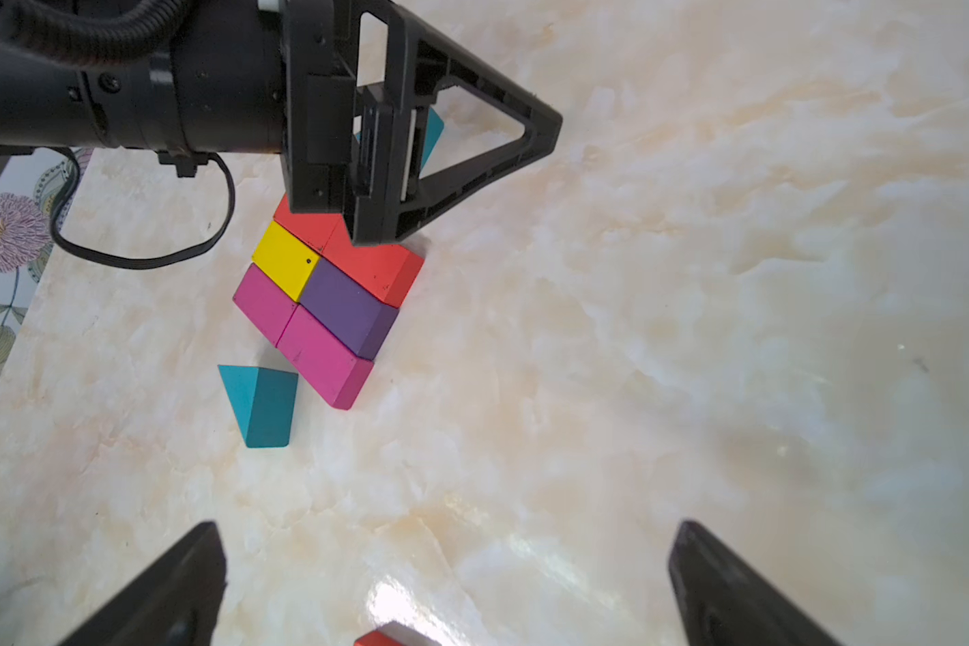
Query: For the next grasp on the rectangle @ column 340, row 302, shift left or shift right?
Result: Left.
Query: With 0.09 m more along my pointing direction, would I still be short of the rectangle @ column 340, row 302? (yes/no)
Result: Yes.
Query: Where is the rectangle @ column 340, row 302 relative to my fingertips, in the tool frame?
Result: 0.061 m left, 0.032 m down and 0.166 m forward.
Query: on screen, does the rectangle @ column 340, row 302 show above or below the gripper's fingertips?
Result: Above.
